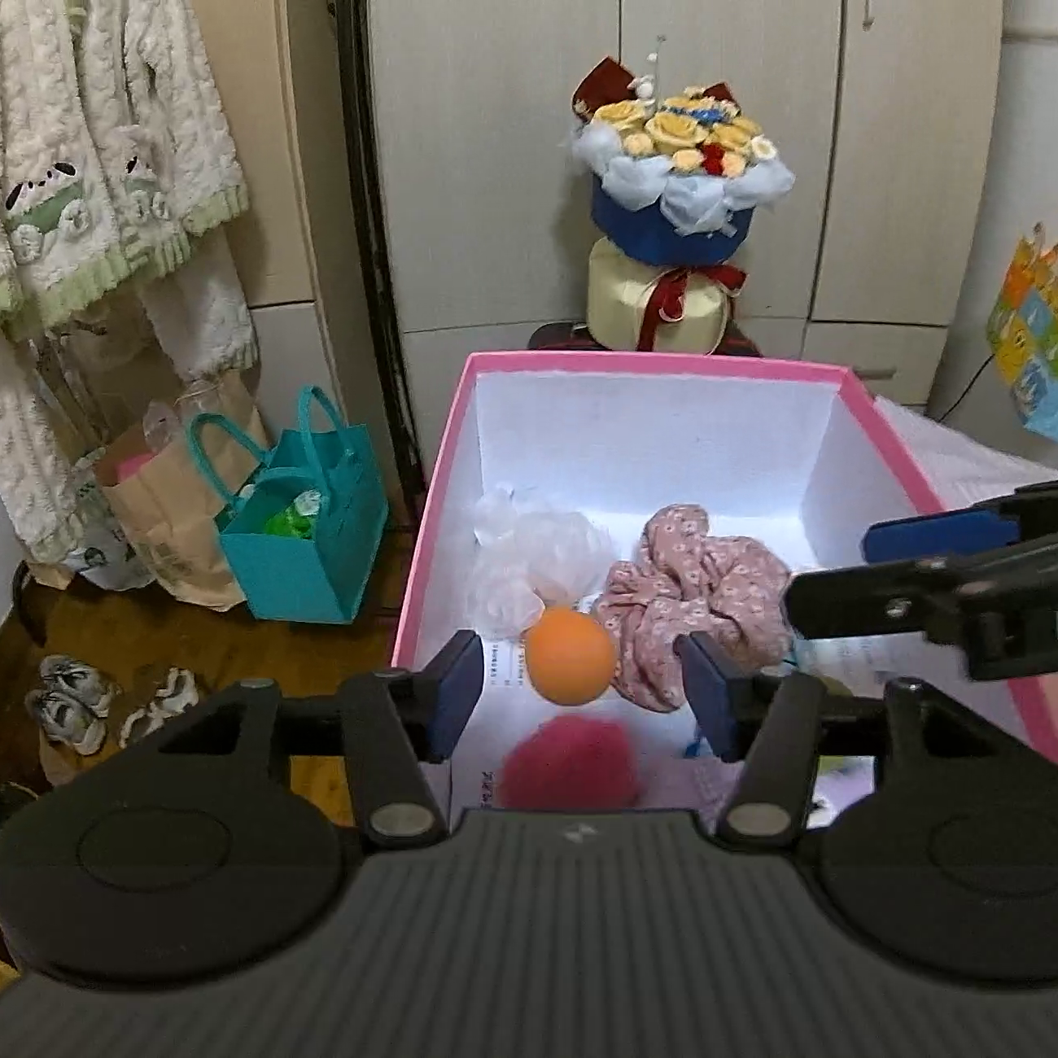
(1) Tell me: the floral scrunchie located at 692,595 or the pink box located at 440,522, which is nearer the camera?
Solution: pink box
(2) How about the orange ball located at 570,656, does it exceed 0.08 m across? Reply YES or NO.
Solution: NO
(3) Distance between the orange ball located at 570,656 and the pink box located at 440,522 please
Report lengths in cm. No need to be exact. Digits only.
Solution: 8
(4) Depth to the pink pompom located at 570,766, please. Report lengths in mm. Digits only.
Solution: 236
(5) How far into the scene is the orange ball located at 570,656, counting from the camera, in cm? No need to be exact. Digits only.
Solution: 25
